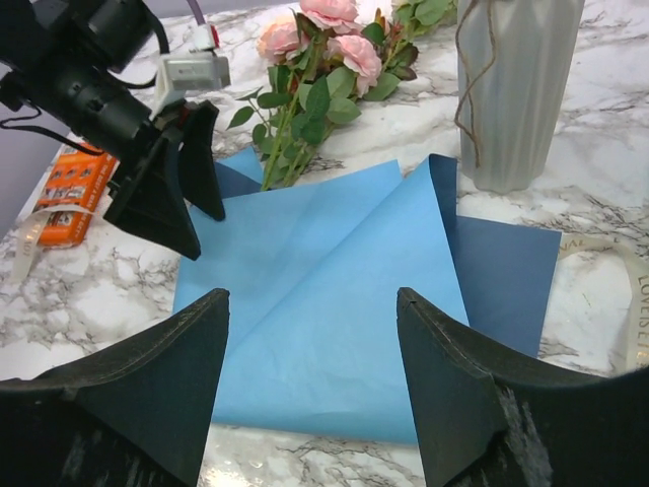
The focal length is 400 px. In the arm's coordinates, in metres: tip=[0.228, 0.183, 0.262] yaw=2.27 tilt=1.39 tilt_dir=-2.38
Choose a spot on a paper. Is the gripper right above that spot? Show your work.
Paper: pixel (318, 369)
Spot straight below the gripper: (396, 383)
Offset right in the picture: about -0.066 m
Offset up in the picture: about 0.016 m
Picture right, in the arm's axes = (cos(yaw), sin(yaw)) = (cos(2.27), sin(2.27)) = (-0.644, 0.765)
Picture up, in the arm's axes = (-sin(yaw), cos(yaw)) = (-0.765, -0.644)
Move = offset right * picture right + offset up * picture up = -0.066 * (-0.644, 0.765) + 0.016 * (-0.765, -0.644) = (0.030, -0.061) m
New position = tip + move = (0.228, 0.183) + (0.030, -0.061) = (0.258, 0.122) m
Length of the move = sqrt(0.030^2 + (-0.061)^2) = 0.068 m
Lined up (within 0.02 m)? 0.068 >= 0.02, so no
